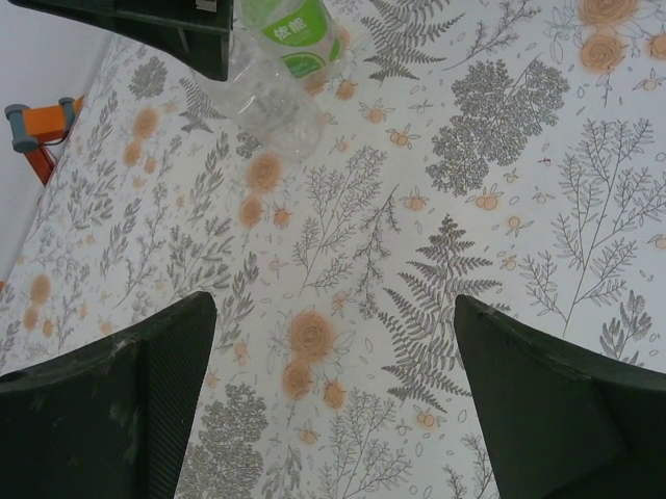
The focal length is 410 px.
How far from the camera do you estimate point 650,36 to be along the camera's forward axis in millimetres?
302

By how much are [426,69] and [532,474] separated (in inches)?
13.76

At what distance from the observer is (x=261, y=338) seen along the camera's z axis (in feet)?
1.304

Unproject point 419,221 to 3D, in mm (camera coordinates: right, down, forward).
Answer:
(78, -25, 352)

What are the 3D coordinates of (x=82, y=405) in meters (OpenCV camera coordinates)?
(-0.045, 0.028, 0.074)

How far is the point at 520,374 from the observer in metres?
0.102

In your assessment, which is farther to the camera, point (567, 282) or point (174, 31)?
point (567, 282)

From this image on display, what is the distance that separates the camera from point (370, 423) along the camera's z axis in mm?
345

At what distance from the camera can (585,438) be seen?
7.7cm

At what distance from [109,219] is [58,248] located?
0.098 meters

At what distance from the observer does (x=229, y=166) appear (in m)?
0.442

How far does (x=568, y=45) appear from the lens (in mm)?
323

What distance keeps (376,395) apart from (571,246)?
0.195m

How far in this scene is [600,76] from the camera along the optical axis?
0.311 meters

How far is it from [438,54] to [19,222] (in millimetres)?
610

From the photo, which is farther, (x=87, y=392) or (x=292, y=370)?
(x=292, y=370)

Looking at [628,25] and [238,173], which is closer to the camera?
[628,25]

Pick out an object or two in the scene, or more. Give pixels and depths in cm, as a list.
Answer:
- green-labelled bottle [300, 28]: 33.2 cm
